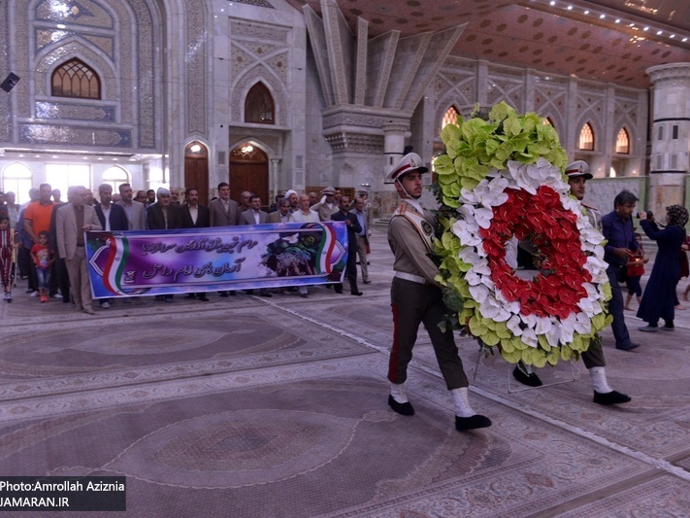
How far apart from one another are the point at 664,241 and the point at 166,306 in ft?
18.8

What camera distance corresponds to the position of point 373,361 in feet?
15.6

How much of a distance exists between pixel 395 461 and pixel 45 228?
6.37m

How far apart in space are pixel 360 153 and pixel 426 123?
11.8 feet

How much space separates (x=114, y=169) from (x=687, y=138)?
1661 cm

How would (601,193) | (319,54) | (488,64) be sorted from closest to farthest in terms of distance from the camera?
(601,193) < (319,54) < (488,64)

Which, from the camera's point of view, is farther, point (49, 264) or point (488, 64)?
point (488, 64)

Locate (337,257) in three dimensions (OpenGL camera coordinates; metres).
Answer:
(-0.12, 0.03, -8.29)

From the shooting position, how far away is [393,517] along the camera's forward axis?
237cm

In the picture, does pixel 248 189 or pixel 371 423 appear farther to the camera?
pixel 248 189

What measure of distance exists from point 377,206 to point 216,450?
1844 centimetres

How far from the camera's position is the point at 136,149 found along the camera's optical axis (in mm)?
17618

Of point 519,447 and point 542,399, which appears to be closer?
point 519,447

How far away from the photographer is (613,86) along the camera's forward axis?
2733cm

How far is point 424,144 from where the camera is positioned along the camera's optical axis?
22.1m

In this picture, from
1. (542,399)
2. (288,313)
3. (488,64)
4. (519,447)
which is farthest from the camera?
(488,64)

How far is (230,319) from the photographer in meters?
6.34

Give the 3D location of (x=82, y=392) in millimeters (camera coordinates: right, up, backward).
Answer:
(-1801, -914, -3851)

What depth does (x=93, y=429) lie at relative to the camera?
322 cm

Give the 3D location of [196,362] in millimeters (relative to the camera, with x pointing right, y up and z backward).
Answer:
(-1217, -843, -4616)

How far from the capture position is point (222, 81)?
17.6m

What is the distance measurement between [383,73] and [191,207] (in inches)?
516

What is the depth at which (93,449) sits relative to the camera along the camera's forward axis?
2.95 m
